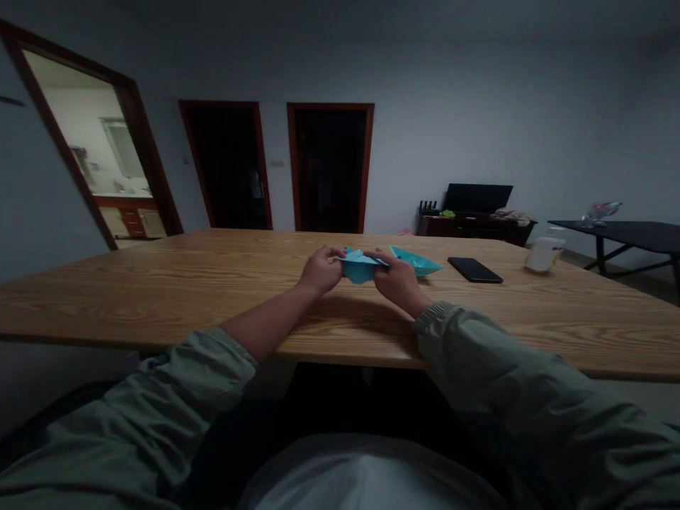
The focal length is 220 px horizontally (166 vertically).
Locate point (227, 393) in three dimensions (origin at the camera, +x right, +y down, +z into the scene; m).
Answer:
(-0.111, 0.183, 0.228)

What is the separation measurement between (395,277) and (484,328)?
142 mm

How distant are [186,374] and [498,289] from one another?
0.566m

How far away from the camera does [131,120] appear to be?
5.729 ft

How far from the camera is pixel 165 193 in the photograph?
2.198 meters

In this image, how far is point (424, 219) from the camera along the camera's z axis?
2.458m

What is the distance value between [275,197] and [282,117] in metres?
1.011

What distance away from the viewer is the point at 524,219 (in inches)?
89.18

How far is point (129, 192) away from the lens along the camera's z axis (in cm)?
290.4

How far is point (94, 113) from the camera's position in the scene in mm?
2042

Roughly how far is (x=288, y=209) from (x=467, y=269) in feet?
7.630

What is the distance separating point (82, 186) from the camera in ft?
4.916

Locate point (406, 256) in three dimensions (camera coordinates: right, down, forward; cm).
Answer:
(17.0, 0.5, 55.8)

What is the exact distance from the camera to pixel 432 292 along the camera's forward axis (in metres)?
0.465

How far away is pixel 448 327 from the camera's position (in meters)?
0.277

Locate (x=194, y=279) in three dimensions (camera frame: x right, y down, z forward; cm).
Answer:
(-31.3, 7.1, 49.5)

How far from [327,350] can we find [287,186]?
2.525 metres
